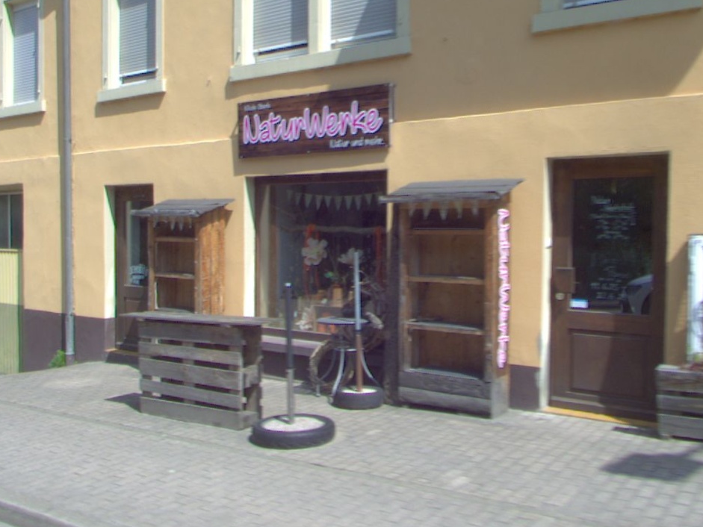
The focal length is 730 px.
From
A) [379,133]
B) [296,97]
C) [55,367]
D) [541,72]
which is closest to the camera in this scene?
[541,72]

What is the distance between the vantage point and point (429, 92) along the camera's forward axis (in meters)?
6.85

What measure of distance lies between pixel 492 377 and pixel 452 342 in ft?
2.24

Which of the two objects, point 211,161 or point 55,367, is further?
point 55,367

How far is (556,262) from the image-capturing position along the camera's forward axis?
6.36m

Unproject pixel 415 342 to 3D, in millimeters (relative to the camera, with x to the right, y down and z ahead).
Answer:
(580, 687, 6704)

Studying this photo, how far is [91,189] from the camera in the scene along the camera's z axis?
32.2 ft

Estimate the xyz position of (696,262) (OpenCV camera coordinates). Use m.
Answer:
(2.53, -0.01, 5.45)

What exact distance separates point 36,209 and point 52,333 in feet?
5.74

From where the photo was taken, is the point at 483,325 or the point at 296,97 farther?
the point at 296,97

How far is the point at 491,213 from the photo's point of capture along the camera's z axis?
600 centimetres

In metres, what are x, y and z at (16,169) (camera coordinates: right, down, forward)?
(-5.01, -1.36, 10.82)

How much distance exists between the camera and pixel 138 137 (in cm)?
924

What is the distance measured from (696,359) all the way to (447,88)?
3082 millimetres

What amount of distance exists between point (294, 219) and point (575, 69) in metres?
4.09

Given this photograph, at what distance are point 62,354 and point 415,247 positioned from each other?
5832mm

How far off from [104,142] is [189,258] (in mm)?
2259

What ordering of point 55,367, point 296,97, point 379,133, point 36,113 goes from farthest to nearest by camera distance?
1. point 36,113
2. point 55,367
3. point 296,97
4. point 379,133

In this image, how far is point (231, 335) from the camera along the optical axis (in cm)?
582

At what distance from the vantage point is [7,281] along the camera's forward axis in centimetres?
1158

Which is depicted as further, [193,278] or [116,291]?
[116,291]

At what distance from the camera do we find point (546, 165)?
6.19m

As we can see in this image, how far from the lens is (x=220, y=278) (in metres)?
8.21
